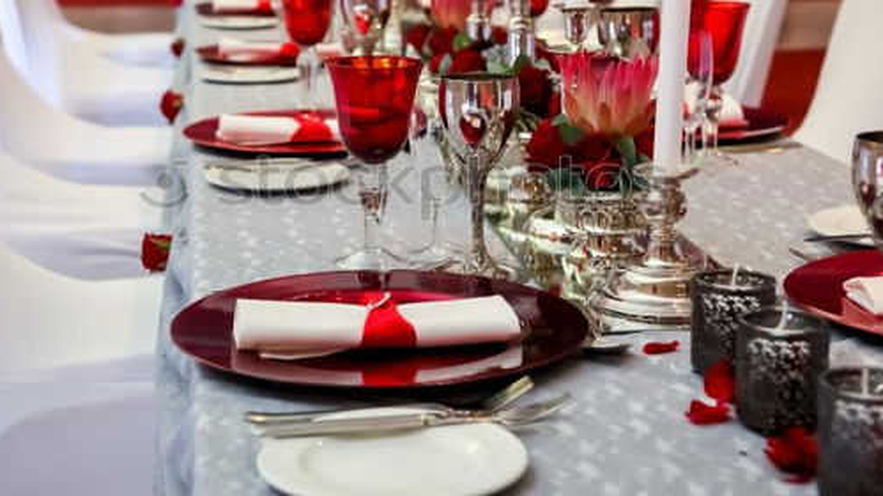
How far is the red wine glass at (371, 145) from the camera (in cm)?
140.0
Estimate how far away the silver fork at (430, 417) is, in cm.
107.0
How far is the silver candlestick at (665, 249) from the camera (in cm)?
138.4
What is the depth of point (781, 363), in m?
1.064
